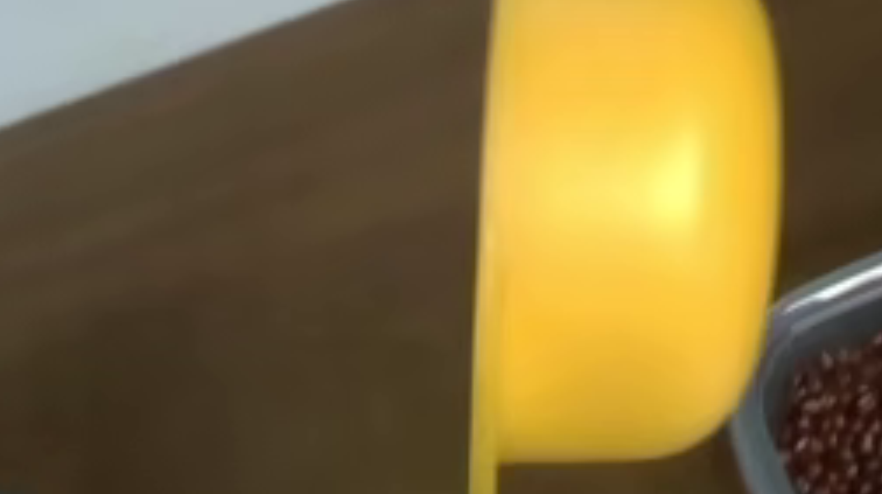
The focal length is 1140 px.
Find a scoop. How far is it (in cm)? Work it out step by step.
Position in the image: (628, 247)
Endpoints: (479, 233), (776, 247)
Size in the image = √((776 - 479)² + (247 - 233)²) = 297 px
Actual size ≈ 2.8 cm
Depth = focal length × actual size / size in the image = 1140 × 2.8 / 297 = 10.7 cm
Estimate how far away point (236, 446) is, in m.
0.477
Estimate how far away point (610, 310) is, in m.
0.102
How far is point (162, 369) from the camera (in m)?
0.509
